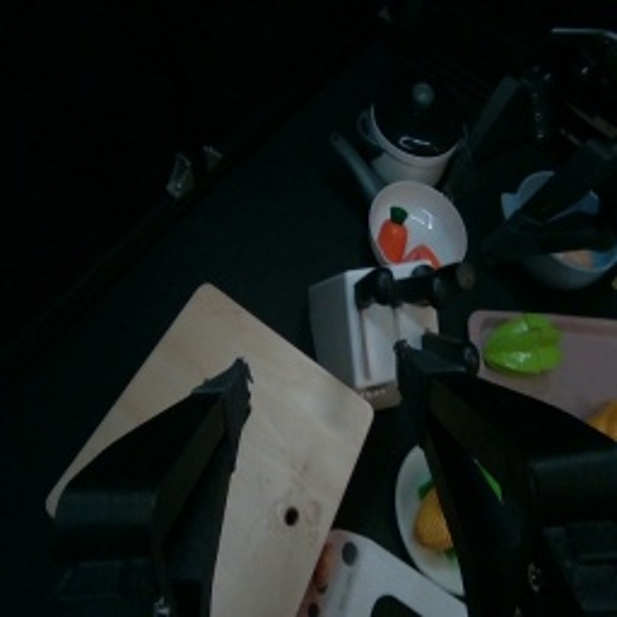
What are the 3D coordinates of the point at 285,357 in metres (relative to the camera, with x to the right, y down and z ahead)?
(-0.017, 0.025, 0.272)

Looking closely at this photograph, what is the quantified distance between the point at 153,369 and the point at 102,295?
200 millimetres

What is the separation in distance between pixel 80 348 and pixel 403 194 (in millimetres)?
398

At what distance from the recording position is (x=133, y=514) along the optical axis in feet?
0.228

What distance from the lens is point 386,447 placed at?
1.108ft

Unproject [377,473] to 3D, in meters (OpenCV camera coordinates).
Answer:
(0.059, 0.106, 0.328)

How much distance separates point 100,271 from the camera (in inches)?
16.04

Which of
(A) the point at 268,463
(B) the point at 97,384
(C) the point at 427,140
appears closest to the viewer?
(A) the point at 268,463

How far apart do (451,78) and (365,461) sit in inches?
23.05

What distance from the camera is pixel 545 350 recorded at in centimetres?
39.9

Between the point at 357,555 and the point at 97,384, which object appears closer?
the point at 357,555

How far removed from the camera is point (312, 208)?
49.2 cm

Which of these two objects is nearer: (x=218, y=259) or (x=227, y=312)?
(x=227, y=312)

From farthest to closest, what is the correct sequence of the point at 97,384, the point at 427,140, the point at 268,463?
the point at 427,140
the point at 97,384
the point at 268,463

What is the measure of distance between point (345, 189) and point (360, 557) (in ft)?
1.158

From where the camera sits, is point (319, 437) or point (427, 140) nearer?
point (319, 437)

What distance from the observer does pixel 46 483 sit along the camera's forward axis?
1.074ft

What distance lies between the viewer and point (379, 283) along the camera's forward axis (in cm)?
26.2

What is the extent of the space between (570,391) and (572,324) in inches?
2.75

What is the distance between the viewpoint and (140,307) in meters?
0.410

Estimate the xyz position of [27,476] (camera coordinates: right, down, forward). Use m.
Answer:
(-0.248, 0.109, 0.329)

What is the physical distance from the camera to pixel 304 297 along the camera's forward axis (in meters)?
0.434

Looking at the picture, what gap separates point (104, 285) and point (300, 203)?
0.793 ft
